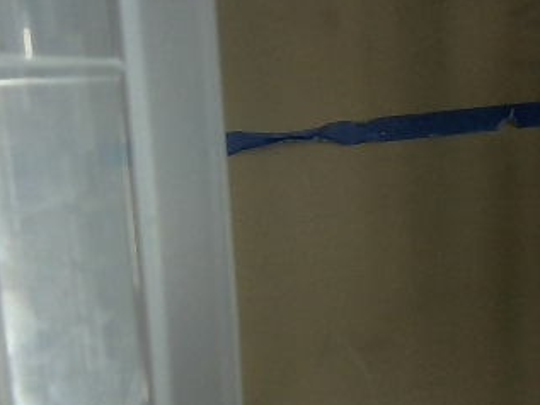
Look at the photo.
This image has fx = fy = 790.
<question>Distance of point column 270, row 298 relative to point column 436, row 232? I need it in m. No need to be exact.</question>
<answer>Approximately 0.07 m.</answer>
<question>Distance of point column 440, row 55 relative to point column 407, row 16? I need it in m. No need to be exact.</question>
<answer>Approximately 0.02 m.</answer>
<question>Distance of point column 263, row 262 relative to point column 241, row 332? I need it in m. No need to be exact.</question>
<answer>Approximately 0.03 m.</answer>
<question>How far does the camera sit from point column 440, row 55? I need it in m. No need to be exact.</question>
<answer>Approximately 0.30 m.</answer>
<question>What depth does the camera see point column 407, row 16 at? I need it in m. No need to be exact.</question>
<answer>Approximately 0.30 m.</answer>
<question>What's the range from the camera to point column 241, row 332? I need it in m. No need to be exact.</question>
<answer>Approximately 0.33 m.</answer>
